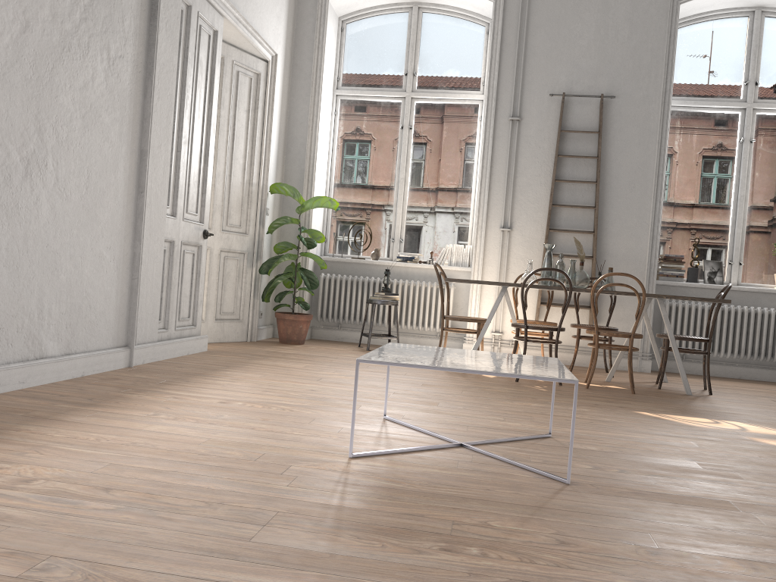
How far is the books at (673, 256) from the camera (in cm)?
714.4
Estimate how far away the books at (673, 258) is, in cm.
713.4
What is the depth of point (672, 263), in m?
7.124
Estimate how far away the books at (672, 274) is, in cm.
712.7
